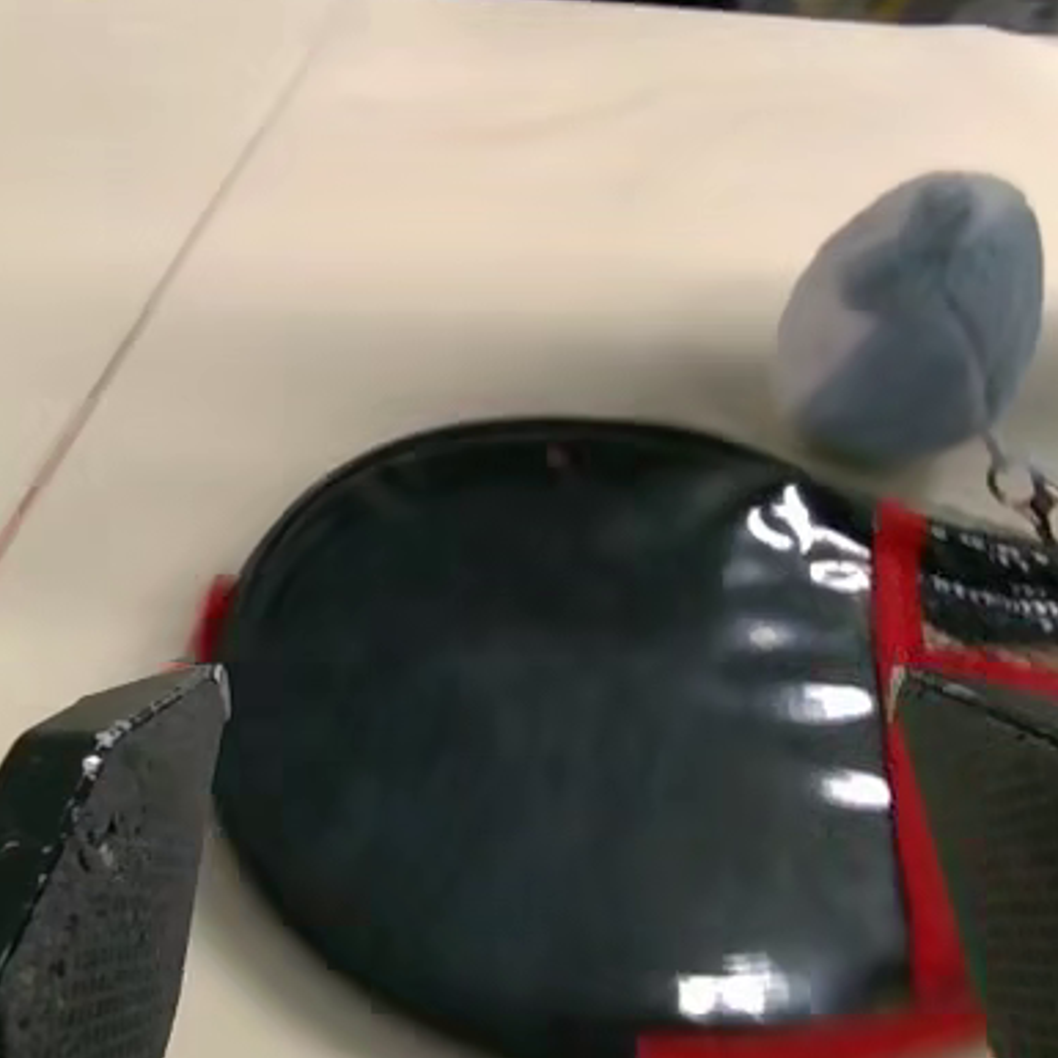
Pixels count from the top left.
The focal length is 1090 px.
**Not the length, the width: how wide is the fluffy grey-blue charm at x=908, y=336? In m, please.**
That'd be about 0.069 metres.

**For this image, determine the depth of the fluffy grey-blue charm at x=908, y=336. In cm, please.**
29.0 centimetres.

